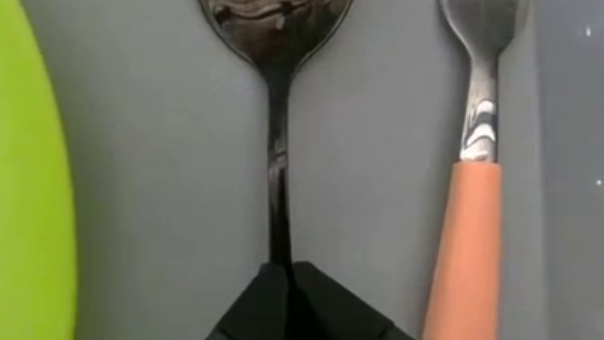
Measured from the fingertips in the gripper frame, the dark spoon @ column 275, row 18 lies 0 cm left, 5 cm up and 2 cm forward.
